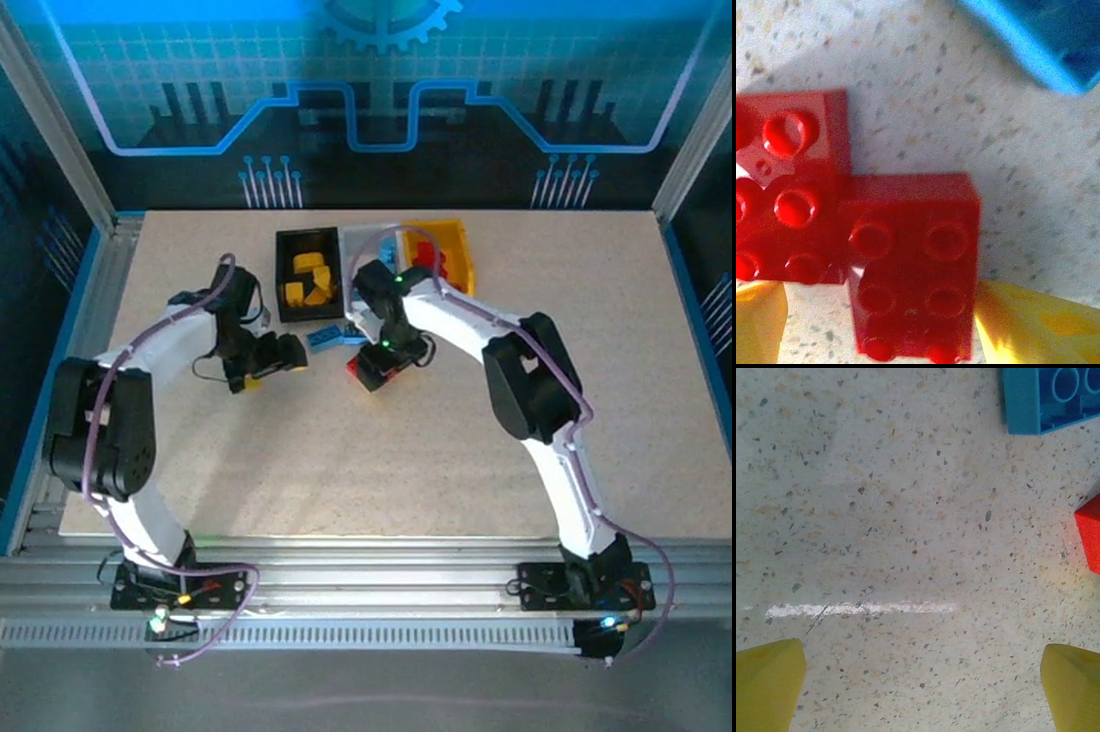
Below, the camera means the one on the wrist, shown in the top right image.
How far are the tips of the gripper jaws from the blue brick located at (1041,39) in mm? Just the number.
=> 78
